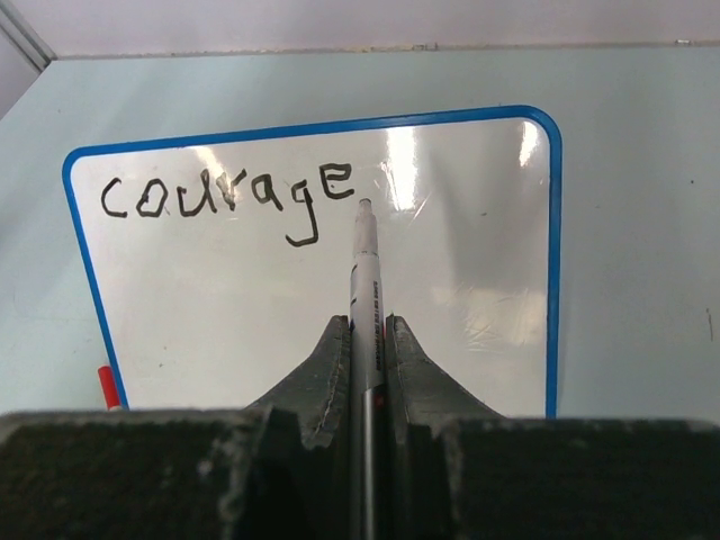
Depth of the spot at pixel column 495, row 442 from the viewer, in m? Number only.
0.033
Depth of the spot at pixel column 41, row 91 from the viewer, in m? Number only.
0.712
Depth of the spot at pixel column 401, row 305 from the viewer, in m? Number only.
0.279
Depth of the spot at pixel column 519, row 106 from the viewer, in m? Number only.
0.235
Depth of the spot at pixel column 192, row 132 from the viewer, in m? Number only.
0.580
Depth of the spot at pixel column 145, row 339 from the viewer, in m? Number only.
0.333
